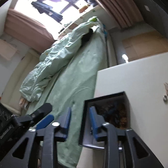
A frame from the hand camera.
How much more depth does the surface at x=79, y=61 have than the surface at x=61, y=137? I need it in m.
Roughly 0.414 meters.
Please tell me the depth of the surface at x=30, y=85 as seen from the camera. I need it in m.
Roughly 1.022 meters.
I'd like to know the distance between the surface at x=61, y=137 and the surface at x=47, y=54. I need it in m.
Roughly 1.416 meters.
